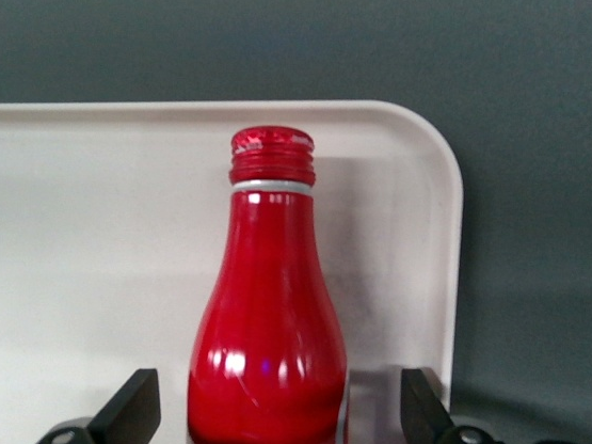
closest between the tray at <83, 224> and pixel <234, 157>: Pixel <234, 157>
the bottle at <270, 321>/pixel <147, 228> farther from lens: Pixel <147, 228>
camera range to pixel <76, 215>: 191 mm
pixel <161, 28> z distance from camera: 194 mm
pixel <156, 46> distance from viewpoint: 194 mm
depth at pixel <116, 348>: 180 mm
